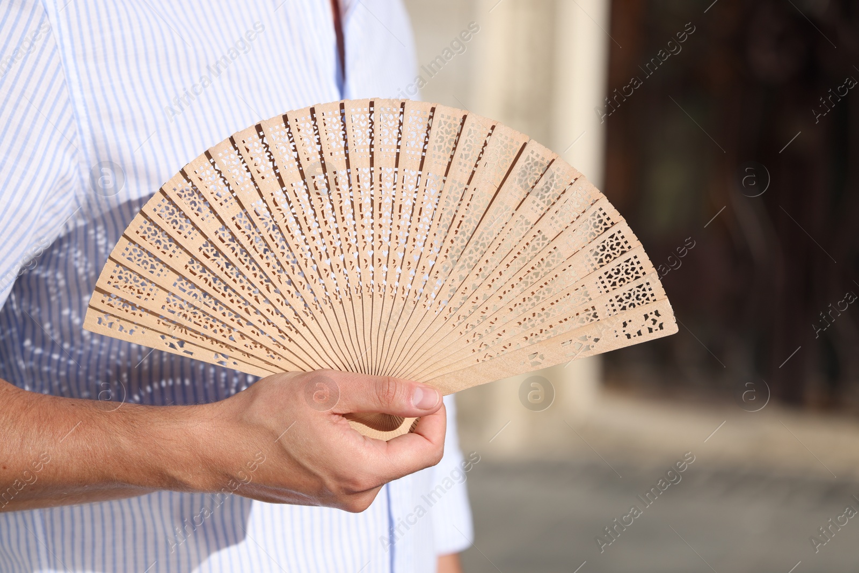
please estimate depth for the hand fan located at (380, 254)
Around 64.2 cm.
